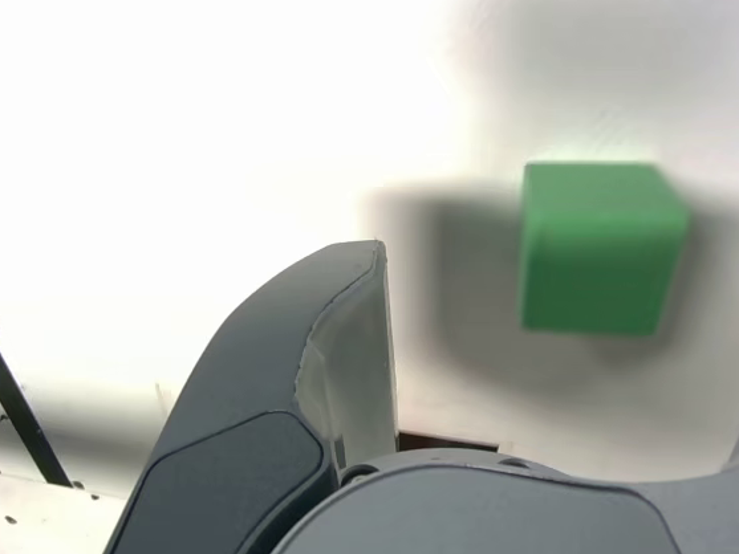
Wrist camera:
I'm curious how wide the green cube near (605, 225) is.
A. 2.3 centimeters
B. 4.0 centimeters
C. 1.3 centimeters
B
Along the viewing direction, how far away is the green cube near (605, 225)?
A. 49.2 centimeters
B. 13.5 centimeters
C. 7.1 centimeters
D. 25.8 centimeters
B
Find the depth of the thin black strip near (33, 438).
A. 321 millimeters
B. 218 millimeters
A
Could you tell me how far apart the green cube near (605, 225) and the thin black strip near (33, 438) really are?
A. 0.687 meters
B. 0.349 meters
B
